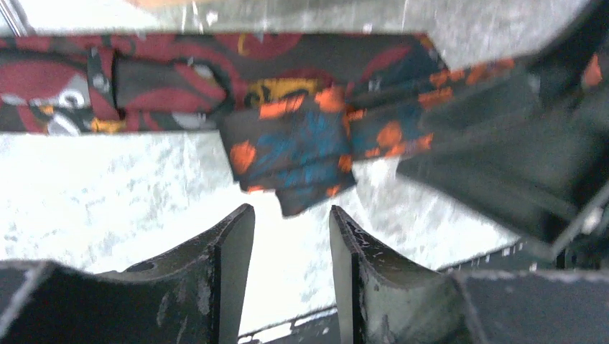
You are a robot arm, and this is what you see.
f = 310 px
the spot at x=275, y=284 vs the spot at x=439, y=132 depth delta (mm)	52
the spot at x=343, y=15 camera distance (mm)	225
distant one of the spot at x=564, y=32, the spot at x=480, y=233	spot at x=480, y=233
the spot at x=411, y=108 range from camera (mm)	230
